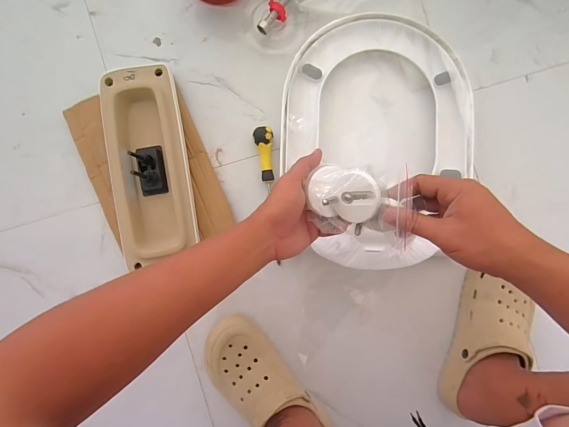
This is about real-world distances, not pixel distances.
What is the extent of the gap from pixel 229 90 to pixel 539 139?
559 millimetres

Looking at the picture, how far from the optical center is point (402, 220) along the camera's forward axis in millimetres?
318

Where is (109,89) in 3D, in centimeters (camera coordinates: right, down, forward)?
(-27.0, -19.1, 47.4)

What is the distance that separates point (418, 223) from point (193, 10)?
1.708 ft

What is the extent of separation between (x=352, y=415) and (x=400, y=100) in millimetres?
555

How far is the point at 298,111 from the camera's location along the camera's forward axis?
1.689 ft

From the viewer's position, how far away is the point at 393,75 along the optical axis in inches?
20.84

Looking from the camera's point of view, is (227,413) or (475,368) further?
(227,413)

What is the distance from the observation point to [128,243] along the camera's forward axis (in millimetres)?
478

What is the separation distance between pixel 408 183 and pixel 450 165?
0.832ft

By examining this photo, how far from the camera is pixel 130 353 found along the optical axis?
0.246 metres

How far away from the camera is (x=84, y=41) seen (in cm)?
52.3

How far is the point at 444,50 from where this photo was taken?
523 mm

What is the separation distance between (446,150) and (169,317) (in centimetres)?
49.5

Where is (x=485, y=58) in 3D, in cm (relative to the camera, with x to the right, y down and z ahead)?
(37.0, -28.4, 56.4)

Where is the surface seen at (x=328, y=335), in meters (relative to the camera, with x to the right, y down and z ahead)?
(0.078, 0.218, 0.550)

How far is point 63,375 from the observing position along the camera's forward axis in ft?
0.678

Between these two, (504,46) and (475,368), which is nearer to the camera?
(475,368)

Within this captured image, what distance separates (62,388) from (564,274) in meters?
0.378

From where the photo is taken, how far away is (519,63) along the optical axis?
0.561 m
